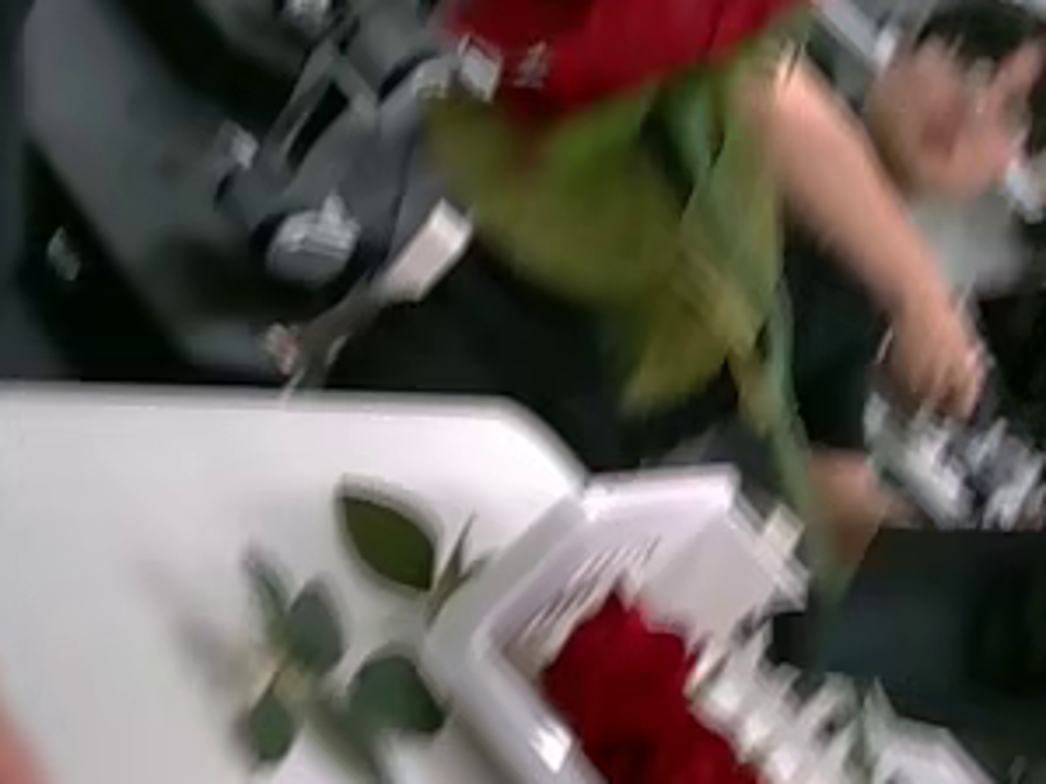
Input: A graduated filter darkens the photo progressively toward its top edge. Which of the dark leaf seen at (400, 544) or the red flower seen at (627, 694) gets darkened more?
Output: the dark leaf
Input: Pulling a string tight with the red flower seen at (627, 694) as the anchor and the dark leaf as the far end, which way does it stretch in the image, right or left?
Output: left
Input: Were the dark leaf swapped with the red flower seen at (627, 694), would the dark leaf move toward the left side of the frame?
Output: no
